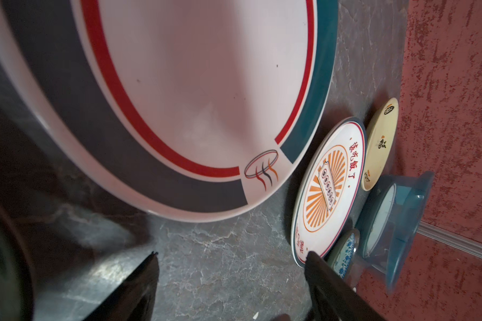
Question: How far must I push the gripper forward so the fingertips line up with the small cream-yellow plate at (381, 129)? Answer in centimeters.
Answer: 26.4

Question: Right or left: which way to slide the gripper toward the small cream-yellow plate?
Answer: right

